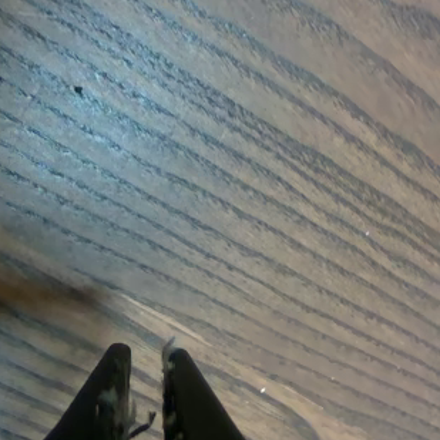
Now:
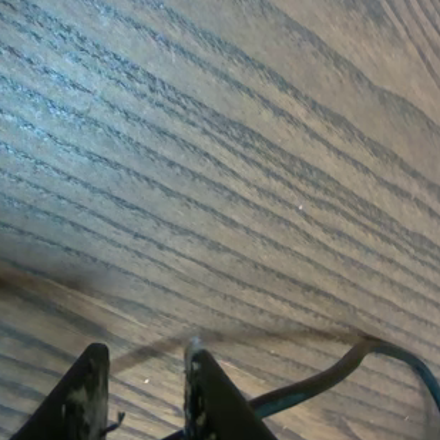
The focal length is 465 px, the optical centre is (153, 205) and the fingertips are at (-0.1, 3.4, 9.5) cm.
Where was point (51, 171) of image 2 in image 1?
[134, 191]
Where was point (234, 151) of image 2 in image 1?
[305, 176]
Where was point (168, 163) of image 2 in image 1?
[242, 185]
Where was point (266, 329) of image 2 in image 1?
[328, 355]
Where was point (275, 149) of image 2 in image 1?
[345, 175]
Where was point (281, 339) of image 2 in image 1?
[342, 366]
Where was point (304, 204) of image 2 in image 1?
[370, 230]
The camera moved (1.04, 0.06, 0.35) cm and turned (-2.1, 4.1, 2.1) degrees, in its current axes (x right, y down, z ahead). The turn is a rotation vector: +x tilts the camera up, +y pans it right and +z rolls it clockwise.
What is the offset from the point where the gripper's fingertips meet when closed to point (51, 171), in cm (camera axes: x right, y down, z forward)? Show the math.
Match in image 1: (134, 191)
Lens distortion: small
With the camera's turn undone = (134, 191) rotated by (2.1, -4.1, -2.1) degrees = (100, 175)
Disparity in x = 100 − 51 = 49 px
Pixels from centre = 100 − 153 = -53 px
Depth = (focal length × move right − pixels from centre × move ahead) / disparity = (465 × 1.04 − (-53) × 0.35) / 49 = (483.6 − (-18.55)) / 49 = 502.15 / 49 = 10.2 cm
Right of the camera = (x − centre x) × depth / focal length = (51 − 153) × 10.2 / 465 = -2.2 cm
Down from the camera = (y − centre y) × depth / focal length = (171 − 205) × 10.2 / 465 = -0.7 cm
Offset = (right, down, depth) − fingertips = (-2.2, -0.7, 10.2) − (-0.1, 3.4, 9.5) = (-2.1, -4.1, 0.7) cm
If I closed now, would that point be between the fingertips? no
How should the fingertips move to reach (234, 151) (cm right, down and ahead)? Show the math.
Match in image 1: (305, 176)
Lens distortion: small
With the camera's turn undone = (305, 176) rotated by (2.1, -4.1, -2.1) degrees = (268, 155)
Disparity in x = 268 − 234 = 34 px
Pixels from centre = 268 − 153 = 115 px
Depth = (focal length × move right − pixels from centre × move ahead) / disparity = (465 × 1.04 − 115 × 0.35) / 34 = (483.6 − 40.25) / 34 = 443.35 / 34 = 13.0 cm
Right of the camera = (x − centre x) × depth / focal length = (234 − 153) × 13.0 / 465 = 2.3 cm
Down from the camera = (y − centre y) × depth / focal length = (151 − 205) × 13.0 / 465 = -1.5 cm
Offset = (right, down, depth) − fingertips = (2.3, -1.5, 13.0) − (-0.1, 3.4, 9.5) = (2.4, -4.9, 3.5) cm
If I closed now, would that point be between the fingertips? no
